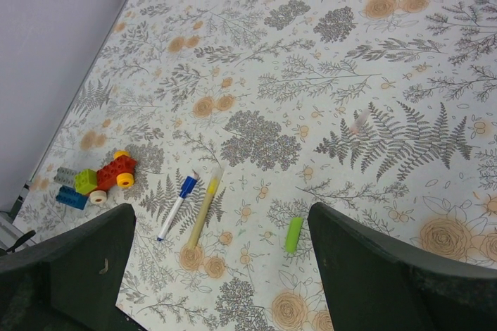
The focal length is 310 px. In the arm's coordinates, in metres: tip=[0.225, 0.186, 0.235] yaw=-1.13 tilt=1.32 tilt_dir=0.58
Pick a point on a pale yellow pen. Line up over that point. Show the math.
Pale yellow pen: pixel (218, 172)
Spot straight below the gripper: (322, 263)
Error right in the picture ≈ -0.130 m
Error up in the picture ≈ 0.135 m
Picture right, in the arm's axes = (cos(yaw), sin(yaw)) = (cos(-1.13), sin(-1.13)) = (0.427, -0.904)
Picture up, in the arm's axes = (-sin(yaw), cos(yaw)) = (0.904, 0.427)
Move = error right · picture right + error up · picture up = -0.130 · (0.427, -0.904) + 0.135 · (0.904, 0.427) = (0.067, 0.175) m
Target = tip + move = (0.225, 0.186) + (0.067, 0.175) = (0.292, 0.361) m
Distance to move = √(0.067² + 0.175²) = 0.187 m
Already lined up (within 0.02 m)? 0.187 ≥ 0.02, so no
